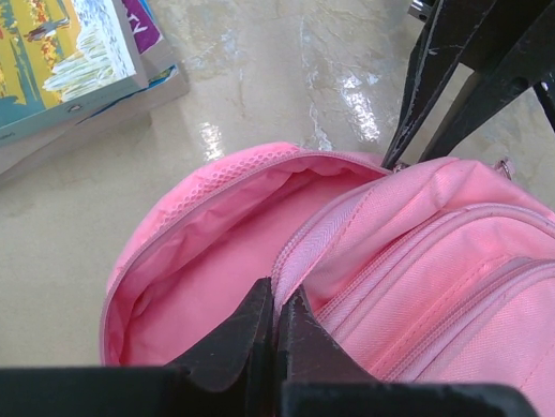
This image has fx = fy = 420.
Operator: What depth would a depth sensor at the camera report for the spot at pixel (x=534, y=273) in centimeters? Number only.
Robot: 16.1
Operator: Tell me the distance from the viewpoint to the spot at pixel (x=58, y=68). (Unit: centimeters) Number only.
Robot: 29.1
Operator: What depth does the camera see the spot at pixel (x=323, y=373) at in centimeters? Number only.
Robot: 7.2
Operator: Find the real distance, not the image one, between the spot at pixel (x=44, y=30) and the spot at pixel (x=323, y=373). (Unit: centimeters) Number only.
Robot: 32.1
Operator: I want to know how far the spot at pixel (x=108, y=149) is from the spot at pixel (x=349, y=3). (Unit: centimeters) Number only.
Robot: 24.3
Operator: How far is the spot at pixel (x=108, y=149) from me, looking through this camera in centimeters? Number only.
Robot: 35.9
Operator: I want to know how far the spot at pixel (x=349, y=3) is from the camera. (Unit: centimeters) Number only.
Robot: 36.8
